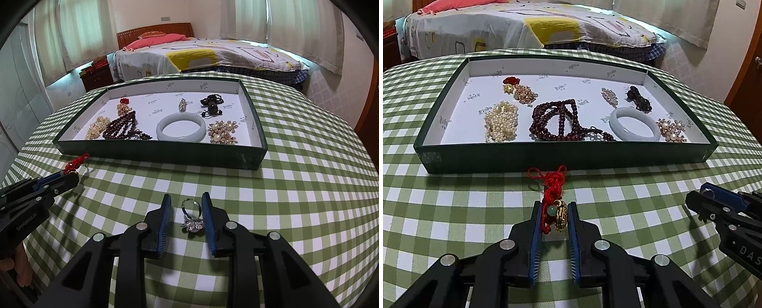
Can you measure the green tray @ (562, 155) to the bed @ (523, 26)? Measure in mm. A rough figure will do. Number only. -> 455
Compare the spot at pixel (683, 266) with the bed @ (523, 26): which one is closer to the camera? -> spot at pixel (683, 266)
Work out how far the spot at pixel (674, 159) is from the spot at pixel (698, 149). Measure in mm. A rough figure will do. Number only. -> 35
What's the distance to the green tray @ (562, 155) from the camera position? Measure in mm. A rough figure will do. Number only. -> 155
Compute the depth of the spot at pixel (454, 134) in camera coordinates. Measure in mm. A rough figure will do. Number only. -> 176
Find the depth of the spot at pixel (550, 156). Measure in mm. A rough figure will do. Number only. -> 155
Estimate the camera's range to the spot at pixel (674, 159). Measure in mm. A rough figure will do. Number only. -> 202
